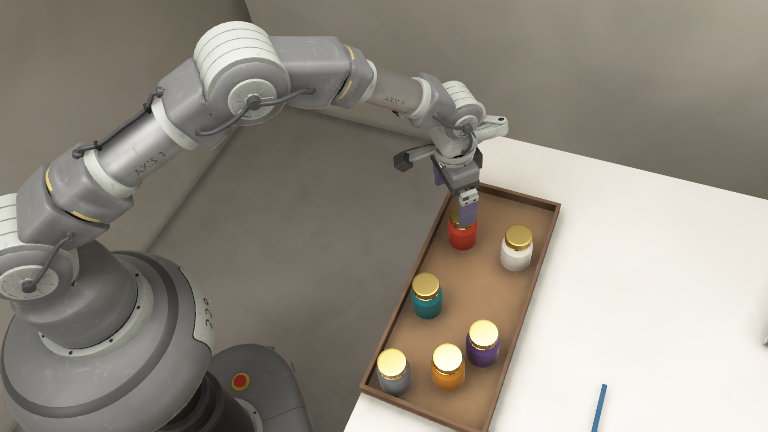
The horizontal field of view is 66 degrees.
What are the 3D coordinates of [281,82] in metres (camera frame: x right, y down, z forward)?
(-0.117, -0.152, 0.673)

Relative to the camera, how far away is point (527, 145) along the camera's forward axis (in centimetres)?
129.4

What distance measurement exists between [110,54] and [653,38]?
5.081 ft

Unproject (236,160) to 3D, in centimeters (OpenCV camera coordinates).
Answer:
(-58.9, -22.2, 236.4)

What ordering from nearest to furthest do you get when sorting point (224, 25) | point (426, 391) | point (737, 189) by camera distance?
1. point (224, 25)
2. point (426, 391)
3. point (737, 189)

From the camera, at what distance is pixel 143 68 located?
189.8 centimetres

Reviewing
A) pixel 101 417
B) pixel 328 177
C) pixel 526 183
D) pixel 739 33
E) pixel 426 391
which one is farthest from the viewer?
pixel 328 177

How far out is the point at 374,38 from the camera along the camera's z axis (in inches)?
78.96

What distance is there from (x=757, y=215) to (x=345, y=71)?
890mm

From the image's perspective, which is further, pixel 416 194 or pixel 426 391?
pixel 416 194

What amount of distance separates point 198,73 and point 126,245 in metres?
1.55

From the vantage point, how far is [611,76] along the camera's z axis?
1740mm

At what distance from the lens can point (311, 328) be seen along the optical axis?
1.91 m

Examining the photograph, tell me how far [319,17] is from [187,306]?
1360 millimetres

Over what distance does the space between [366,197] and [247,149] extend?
22.22 inches

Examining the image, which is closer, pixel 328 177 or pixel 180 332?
pixel 180 332

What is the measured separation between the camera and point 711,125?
1.73 meters

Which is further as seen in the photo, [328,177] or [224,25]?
[328,177]

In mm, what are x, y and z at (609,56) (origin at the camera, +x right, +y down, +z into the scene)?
(644, -455, 1689)

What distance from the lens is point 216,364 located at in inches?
62.70

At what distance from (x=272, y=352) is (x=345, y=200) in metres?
0.75

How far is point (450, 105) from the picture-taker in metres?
0.84

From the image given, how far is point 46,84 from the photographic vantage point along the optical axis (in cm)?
159.4
